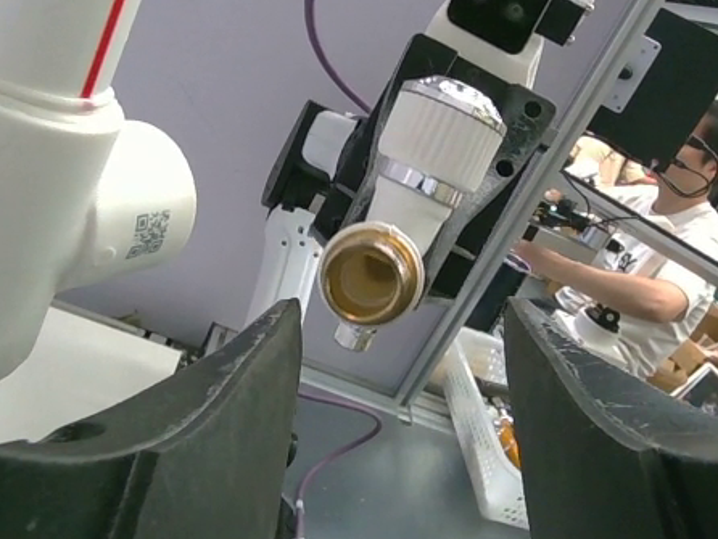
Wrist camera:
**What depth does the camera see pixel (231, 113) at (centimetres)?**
76.7 cm.

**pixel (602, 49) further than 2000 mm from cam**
No.

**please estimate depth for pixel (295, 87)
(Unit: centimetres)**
75.3 cm.

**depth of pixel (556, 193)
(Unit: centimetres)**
99.6 cm.

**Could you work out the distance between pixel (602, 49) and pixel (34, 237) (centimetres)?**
76.4 cm.

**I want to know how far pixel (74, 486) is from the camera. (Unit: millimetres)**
54 mm.

